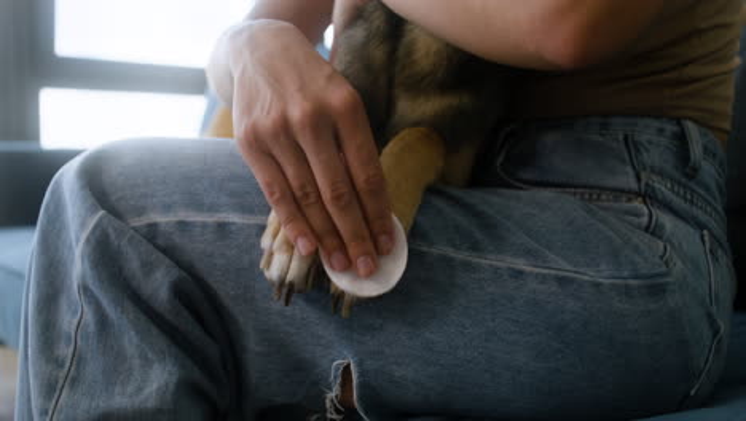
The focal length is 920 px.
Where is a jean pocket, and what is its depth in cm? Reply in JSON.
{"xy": [713, 322], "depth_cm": 75.4}
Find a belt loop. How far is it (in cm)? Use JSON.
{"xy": [692, 147], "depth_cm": 78.5}
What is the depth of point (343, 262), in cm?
66.6
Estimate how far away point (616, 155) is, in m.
0.774
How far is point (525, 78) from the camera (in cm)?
86.6
